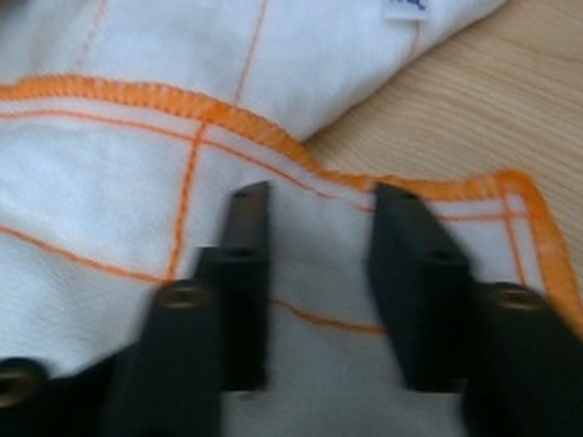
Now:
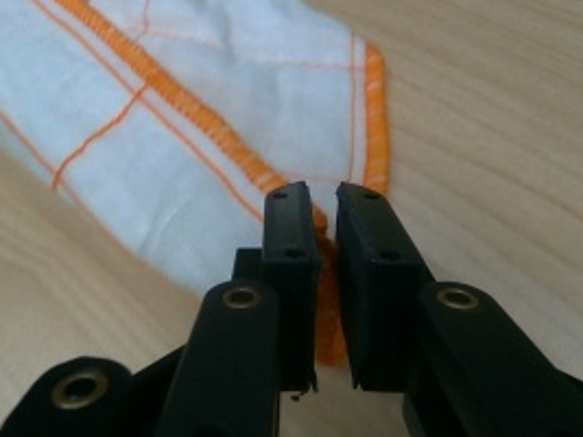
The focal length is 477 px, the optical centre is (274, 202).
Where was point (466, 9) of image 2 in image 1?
out of view
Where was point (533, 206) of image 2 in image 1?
out of view
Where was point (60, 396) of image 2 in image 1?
on the gripper
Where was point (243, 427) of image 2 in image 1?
on the gripper
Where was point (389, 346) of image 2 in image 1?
on the gripper
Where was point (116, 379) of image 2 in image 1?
on the gripper
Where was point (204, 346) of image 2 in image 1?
on the gripper
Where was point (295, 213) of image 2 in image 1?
on the gripper
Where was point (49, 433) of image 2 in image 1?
on the gripper
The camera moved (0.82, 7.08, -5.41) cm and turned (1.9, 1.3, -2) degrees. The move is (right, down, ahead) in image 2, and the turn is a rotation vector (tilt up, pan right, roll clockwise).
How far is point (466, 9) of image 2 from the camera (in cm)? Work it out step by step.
Match in image 1: out of view, so can't triangulate
Estimated depth ≈ 18.2 cm
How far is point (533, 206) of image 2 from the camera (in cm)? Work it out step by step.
Match in image 1: out of view, so can't triangulate
Estimated depth ≈ 14.0 cm
